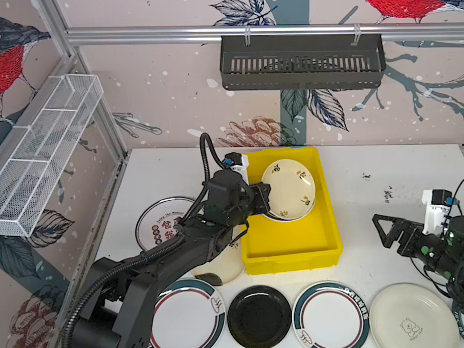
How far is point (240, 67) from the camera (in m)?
0.970
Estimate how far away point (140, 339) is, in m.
0.482
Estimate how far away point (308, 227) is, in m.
1.037
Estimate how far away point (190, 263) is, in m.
0.615
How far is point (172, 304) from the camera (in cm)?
89.4
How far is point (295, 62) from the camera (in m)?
1.091
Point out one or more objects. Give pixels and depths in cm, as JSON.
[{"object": "large cream plate", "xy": [414, 324], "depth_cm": 86.3}, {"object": "black round plate", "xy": [259, 317], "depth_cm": 86.5}, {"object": "white plate green rim", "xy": [330, 319], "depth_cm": 86.5}, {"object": "black hanging wire basket", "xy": [264, 61], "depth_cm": 97.6}]
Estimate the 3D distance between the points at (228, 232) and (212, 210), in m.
0.053
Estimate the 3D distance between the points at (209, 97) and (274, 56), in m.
0.271
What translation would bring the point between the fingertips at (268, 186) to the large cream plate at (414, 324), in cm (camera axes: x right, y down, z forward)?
34.4, 32.2, -5.1
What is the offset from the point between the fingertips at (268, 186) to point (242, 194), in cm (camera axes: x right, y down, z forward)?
-5.3, 1.5, -10.4
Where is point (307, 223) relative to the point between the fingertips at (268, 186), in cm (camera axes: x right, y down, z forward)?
10.9, 10.7, 13.7
